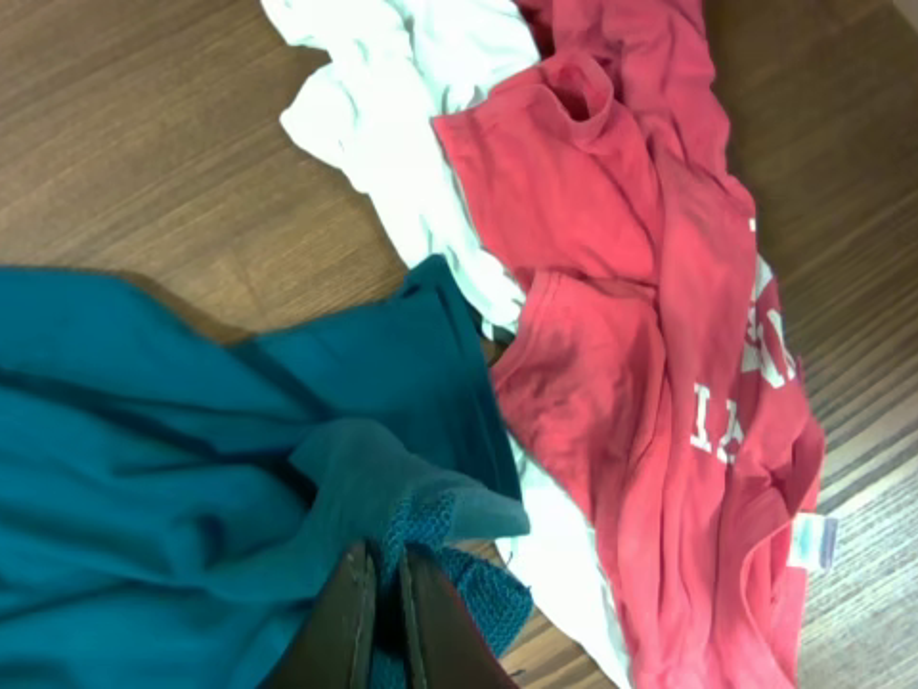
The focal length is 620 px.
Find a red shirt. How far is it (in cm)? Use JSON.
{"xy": [647, 381], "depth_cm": 36.0}
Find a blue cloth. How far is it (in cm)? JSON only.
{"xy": [90, 487], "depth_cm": 39.3}
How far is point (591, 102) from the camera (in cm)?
37.2
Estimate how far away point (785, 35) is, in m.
0.43
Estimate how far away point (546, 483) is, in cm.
39.7
